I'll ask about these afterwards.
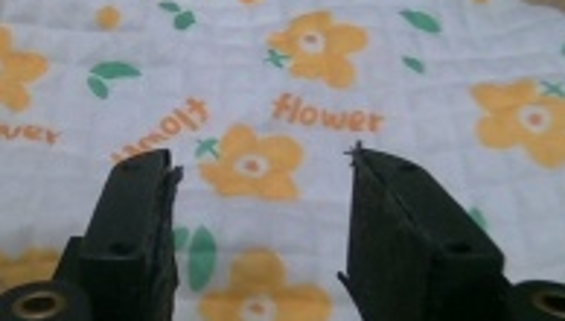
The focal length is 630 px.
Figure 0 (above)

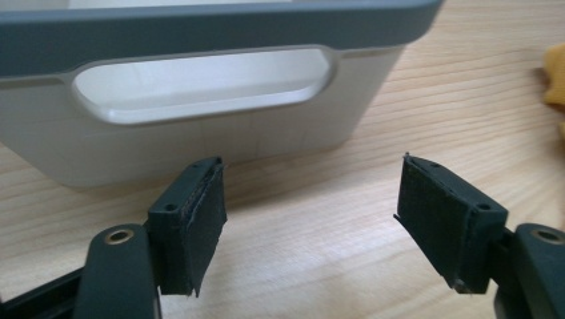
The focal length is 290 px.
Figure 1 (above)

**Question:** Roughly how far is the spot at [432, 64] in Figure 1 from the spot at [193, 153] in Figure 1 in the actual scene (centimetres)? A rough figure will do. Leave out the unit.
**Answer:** 21

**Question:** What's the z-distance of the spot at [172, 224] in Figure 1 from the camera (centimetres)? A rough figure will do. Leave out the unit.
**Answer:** 7

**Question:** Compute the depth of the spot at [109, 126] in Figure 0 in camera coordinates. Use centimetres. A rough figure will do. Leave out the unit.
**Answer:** 16

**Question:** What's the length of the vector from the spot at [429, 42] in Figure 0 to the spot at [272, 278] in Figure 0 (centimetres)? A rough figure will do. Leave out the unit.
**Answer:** 10

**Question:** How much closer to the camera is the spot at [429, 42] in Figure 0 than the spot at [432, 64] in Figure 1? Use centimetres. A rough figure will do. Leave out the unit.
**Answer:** 4

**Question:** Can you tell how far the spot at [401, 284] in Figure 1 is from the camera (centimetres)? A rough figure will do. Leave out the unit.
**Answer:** 13

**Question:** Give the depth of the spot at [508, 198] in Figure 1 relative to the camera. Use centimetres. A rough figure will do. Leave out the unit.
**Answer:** 17

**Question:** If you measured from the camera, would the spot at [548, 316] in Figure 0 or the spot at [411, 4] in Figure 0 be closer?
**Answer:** spot at [548, 316] in Figure 0

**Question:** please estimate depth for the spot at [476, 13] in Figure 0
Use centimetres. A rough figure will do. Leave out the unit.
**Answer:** 21

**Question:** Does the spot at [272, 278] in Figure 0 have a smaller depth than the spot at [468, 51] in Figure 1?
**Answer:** Yes.

